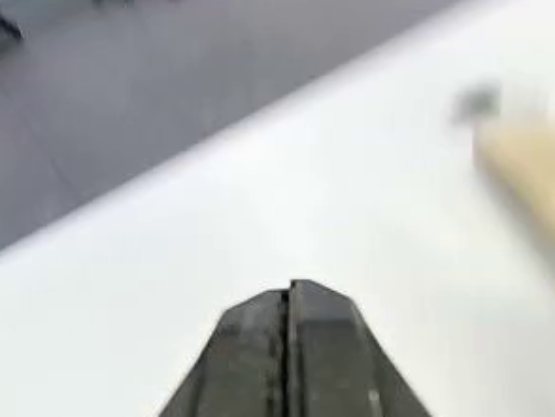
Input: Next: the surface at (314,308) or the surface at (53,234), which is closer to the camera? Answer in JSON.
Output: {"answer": "surface at (314,308)"}
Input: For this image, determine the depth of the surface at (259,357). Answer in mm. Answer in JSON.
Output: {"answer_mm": 69}
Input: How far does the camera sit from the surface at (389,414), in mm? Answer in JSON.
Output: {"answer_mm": 62}
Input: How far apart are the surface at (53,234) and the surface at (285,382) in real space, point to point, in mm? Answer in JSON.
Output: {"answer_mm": 377}
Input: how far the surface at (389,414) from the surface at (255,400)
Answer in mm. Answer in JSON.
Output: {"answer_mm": 15}
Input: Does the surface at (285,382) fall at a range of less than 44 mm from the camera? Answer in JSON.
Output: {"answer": false}
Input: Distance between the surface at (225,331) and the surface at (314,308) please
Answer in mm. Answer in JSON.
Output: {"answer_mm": 13}
